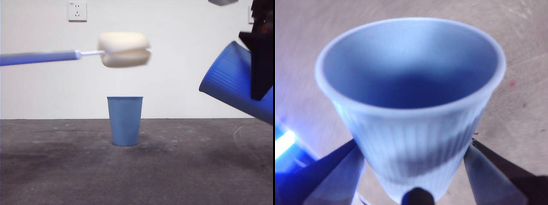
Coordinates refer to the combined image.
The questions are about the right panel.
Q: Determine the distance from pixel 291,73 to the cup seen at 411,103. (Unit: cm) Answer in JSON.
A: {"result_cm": 14.9}
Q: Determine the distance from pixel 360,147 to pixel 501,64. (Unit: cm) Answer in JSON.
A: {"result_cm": 7.0}
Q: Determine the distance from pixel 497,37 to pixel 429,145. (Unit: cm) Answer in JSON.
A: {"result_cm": 23.7}
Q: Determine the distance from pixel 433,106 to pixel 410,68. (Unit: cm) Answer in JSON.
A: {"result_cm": 3.1}
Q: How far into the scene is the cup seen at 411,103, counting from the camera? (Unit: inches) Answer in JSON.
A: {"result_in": 5.4}
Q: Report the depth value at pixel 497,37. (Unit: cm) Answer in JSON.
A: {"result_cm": 25.8}
